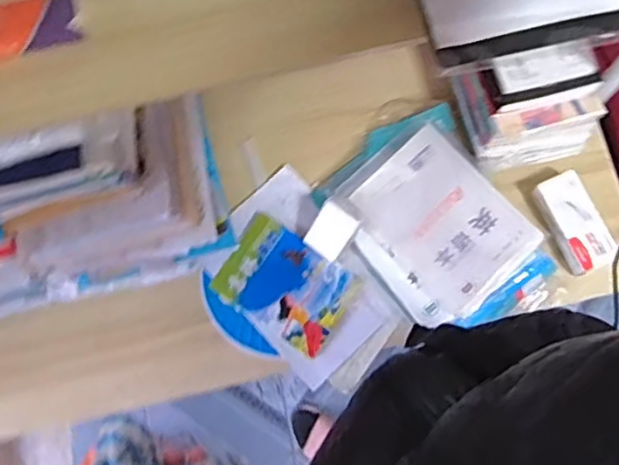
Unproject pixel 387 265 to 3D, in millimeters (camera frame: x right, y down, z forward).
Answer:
(126, 51, 987)

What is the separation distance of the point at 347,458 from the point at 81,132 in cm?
50.5

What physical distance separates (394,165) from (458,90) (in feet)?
0.546

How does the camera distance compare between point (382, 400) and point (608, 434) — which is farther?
point (382, 400)

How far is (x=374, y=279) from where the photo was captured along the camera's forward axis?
99.8 centimetres

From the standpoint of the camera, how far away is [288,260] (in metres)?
1.019

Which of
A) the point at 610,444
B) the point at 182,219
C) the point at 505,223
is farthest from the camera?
the point at 505,223

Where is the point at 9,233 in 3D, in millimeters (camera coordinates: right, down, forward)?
(-394, -1, 871)

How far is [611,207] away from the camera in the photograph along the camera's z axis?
102.5 centimetres

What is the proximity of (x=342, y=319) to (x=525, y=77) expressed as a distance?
18.35 inches

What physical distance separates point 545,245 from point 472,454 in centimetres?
76.8

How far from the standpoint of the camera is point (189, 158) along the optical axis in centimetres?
92.5

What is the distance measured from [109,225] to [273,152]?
13.30 inches

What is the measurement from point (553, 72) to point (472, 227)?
0.269 m

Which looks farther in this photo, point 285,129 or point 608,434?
point 285,129

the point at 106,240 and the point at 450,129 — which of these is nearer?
the point at 106,240

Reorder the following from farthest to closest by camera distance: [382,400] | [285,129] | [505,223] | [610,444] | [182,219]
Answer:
1. [285,129]
2. [505,223]
3. [182,219]
4. [382,400]
5. [610,444]

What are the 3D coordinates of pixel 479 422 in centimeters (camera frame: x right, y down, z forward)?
(9.1, 10.0, 33.2)

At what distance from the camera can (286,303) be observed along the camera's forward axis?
100.8cm

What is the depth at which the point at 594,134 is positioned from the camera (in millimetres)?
1020

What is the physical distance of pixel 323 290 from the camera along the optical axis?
1.006m

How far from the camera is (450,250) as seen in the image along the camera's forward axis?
976mm

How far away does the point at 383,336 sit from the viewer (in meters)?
0.990
